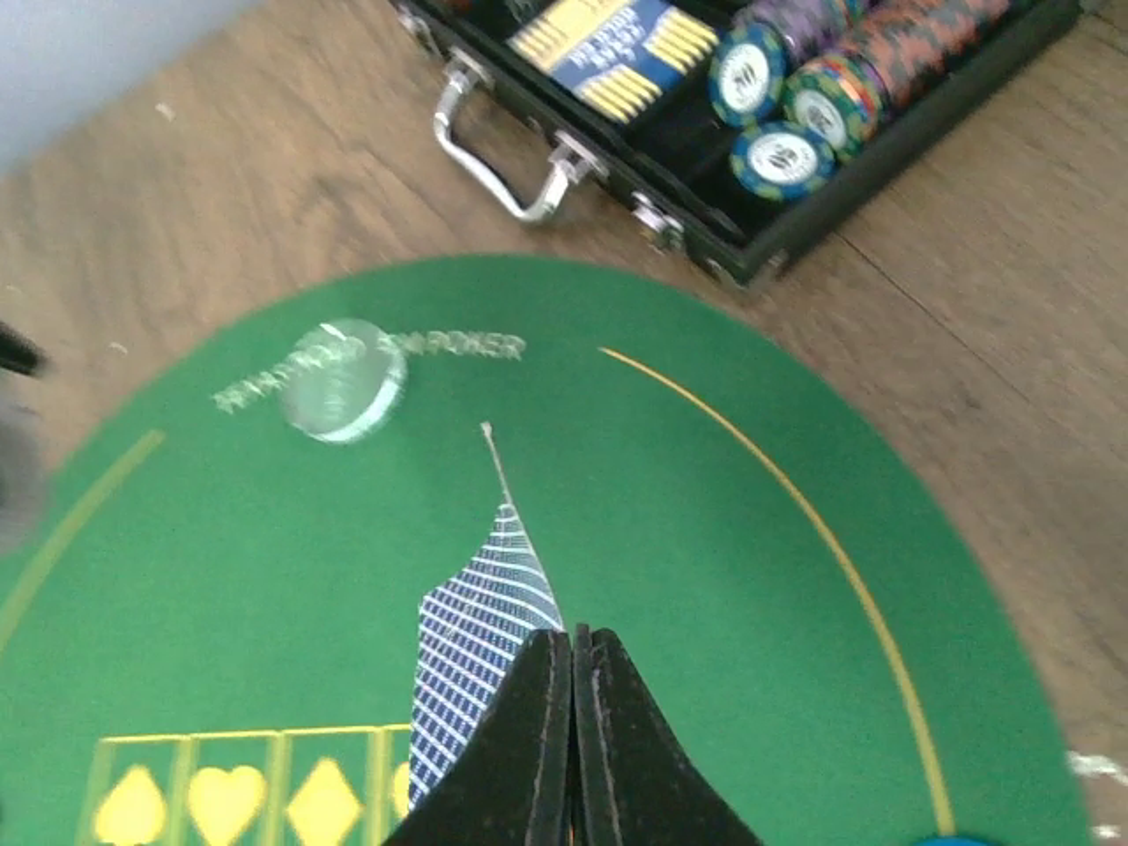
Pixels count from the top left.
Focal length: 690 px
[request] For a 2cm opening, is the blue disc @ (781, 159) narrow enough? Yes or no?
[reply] no
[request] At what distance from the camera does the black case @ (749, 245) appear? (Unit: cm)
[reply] approximately 26.1cm
